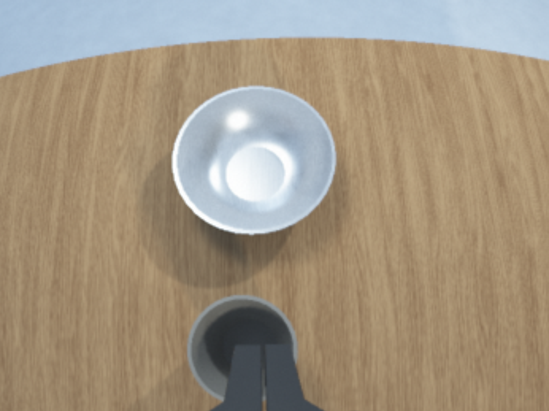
the bowl at pixel (254, 159) range from camera = 43.1 centimetres.
the cup at pixel (232, 330) camera depth = 37.8 centimetres.
depth excess of the spot at pixel (26, 122) over the spot at pixel (522, 400) = 10.3 centimetres.
the spot at pixel (491, 275) camera range = 39.6 centimetres.
distance from camera to the spot at pixel (529, 238) = 40.8 centimetres.
the spot at pixel (445, 148) range from camera = 44.0 centimetres.
